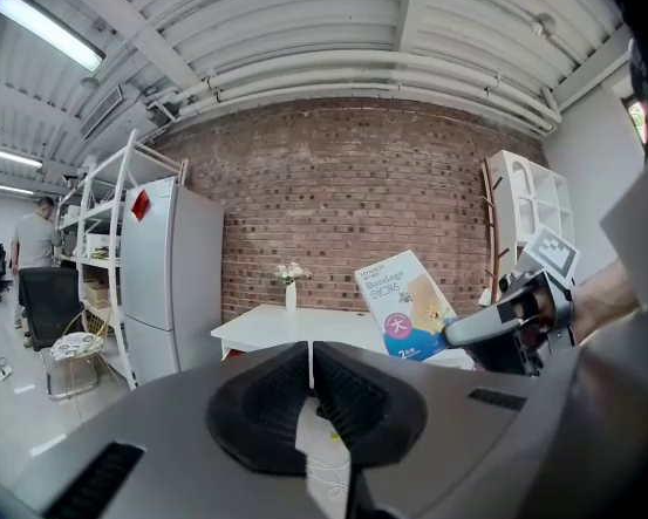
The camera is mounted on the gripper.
Which has the lower depth value, the tilted carton at (408, 305) or the surface at (247, 313)? Answer: The tilted carton at (408, 305)
how far between the tilted carton at (408, 305) and the surface at (336, 178) Answer: 1288 millimeters
How much is the distance from the surface at (309, 292) to the surface at (212, 287)? Answer: 735 millimeters
From the camera, how far is the surface at (249, 328)? Answer: 852 millimeters
Quick one: depth of the surface at (309, 292)? Answer: 1298 millimeters
What's the depth of the surface at (212, 287) in this frame? Answer: 1177 millimeters
